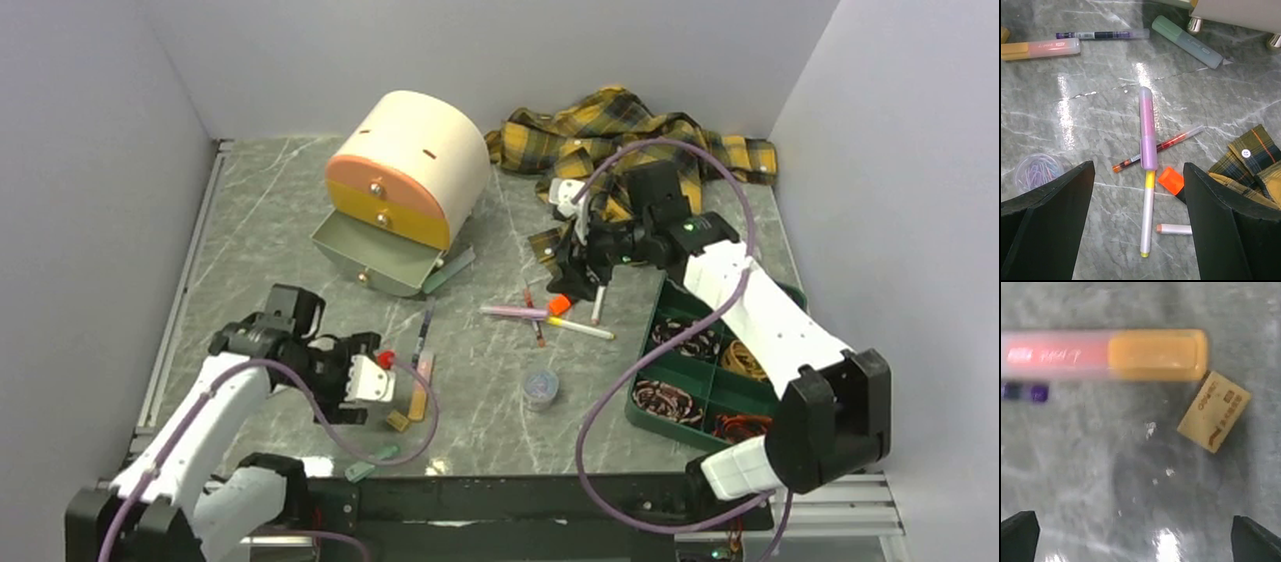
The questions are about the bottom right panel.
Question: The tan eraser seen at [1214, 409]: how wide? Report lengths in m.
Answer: 0.022 m.

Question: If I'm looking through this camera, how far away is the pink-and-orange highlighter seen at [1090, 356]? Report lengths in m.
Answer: 0.193 m.

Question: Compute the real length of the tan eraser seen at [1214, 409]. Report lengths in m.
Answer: 0.032 m.

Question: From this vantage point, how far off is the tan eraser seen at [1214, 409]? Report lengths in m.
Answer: 0.189 m.

